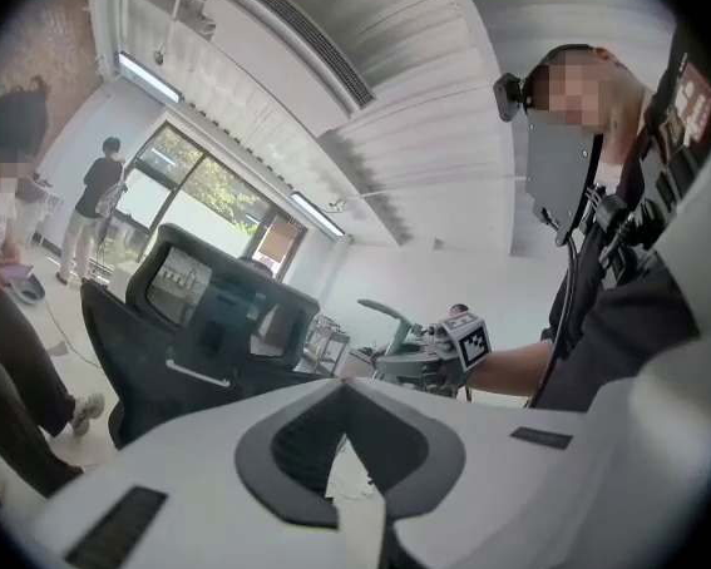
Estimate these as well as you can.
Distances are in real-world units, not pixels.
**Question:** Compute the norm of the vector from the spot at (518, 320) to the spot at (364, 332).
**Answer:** 3.00 metres

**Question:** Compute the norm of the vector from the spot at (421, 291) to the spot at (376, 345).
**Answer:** 1.46 metres

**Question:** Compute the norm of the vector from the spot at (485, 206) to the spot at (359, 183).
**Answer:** 2.07 metres

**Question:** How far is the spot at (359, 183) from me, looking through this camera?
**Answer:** 2.98 metres

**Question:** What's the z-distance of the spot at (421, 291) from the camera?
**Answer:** 3.74 metres

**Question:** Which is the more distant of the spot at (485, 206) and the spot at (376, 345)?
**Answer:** The spot at (376, 345)

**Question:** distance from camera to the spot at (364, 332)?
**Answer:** 4.14 metres

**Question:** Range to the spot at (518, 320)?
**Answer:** 2.57 metres

